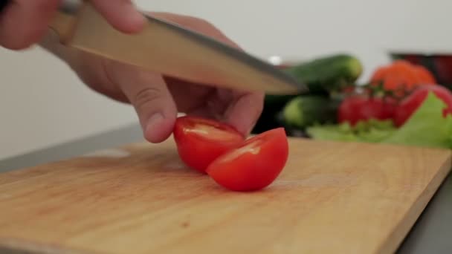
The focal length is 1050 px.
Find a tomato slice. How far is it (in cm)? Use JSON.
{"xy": [252, 162], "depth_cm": 67.9}
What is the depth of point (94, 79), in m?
0.842
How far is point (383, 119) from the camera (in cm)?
96.7
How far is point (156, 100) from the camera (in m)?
0.745
